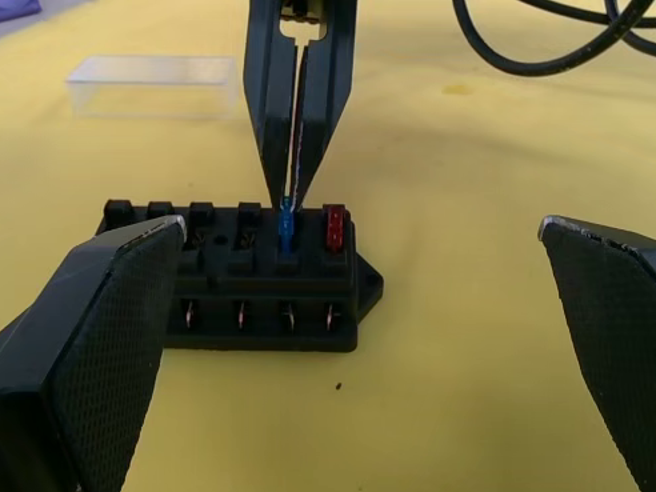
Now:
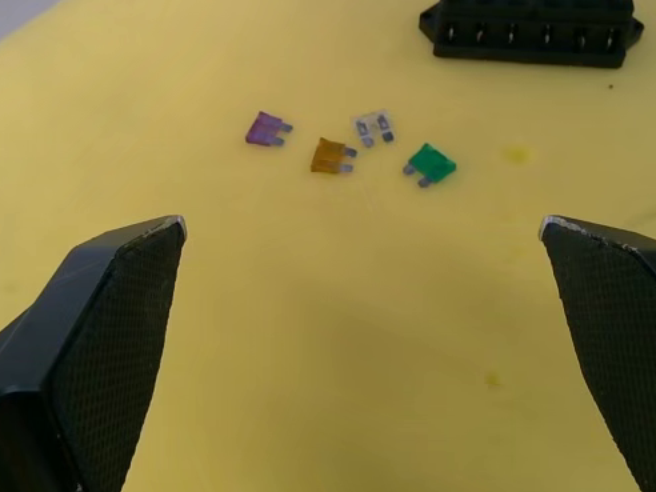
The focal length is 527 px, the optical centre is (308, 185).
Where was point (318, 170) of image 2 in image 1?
out of view
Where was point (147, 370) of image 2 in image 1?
on the gripper
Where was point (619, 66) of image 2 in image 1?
[352, 347]
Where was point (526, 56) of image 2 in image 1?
[218, 343]
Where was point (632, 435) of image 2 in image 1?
on the gripper
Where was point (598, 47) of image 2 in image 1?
[318, 323]
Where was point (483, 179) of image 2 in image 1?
out of view
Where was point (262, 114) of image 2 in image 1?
out of view
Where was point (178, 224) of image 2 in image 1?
on the gripper
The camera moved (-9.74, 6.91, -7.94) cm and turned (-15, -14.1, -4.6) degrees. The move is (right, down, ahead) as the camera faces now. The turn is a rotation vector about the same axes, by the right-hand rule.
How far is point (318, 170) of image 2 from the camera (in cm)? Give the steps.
In image 1: out of view, so can't triangulate
Estimated depth ≈ 23.8 cm
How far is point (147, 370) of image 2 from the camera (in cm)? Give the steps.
In image 1: it moves with the camera, so can't triangulate
Estimated depth ≈ 8.1 cm
